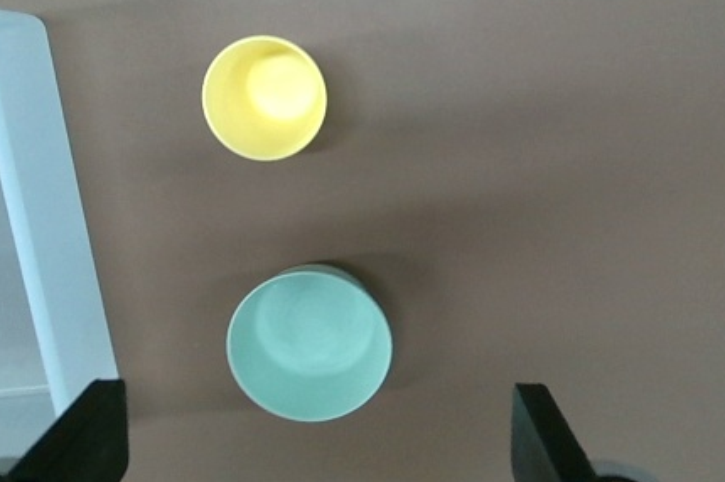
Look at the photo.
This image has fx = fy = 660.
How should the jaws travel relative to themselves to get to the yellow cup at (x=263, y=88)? Head 6.4 cm to the left, 7.7 cm up and 32.2 cm forward.
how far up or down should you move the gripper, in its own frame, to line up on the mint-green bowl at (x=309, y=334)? The TCP, moving up or down in the end effector's frame to center on the mint-green bowl at (x=309, y=334), needs to go 11.9 cm down.
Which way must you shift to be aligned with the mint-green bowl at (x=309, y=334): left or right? I'm going with left.
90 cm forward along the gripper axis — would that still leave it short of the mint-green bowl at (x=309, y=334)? No
